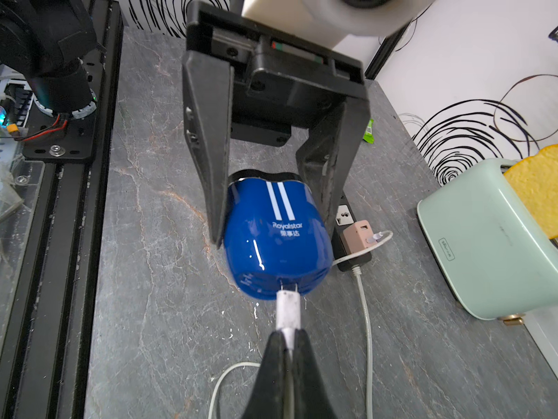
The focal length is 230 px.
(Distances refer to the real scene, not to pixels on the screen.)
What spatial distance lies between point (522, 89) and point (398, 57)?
0.356 m

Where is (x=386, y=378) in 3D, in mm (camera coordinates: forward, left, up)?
(319, -149, -217)

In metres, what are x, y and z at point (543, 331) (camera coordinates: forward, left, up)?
(0.450, -0.532, -0.228)

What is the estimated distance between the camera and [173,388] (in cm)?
24.9

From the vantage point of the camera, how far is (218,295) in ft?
1.001

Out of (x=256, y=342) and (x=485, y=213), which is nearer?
(x=256, y=342)

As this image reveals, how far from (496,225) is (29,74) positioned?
2.125ft

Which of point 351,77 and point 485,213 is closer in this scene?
point 351,77

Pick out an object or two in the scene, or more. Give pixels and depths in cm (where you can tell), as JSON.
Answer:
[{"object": "white charging plug", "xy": [288, 304], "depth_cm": 9.9}, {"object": "black power strip", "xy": [342, 214]}, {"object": "thin white cable", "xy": [367, 326]}, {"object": "pinkish adapter", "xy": [357, 232], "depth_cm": 32.9}]

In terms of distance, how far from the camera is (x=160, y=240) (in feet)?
1.035

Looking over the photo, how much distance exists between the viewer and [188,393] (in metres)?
0.251

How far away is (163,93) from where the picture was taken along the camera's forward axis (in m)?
0.441

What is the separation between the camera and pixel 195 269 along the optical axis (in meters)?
0.311

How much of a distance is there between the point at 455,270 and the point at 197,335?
16.90 inches

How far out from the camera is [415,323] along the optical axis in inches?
14.72

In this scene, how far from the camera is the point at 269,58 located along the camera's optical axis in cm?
11.6

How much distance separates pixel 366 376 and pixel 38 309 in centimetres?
38.7

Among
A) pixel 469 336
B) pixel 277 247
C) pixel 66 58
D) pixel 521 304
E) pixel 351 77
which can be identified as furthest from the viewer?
pixel 469 336
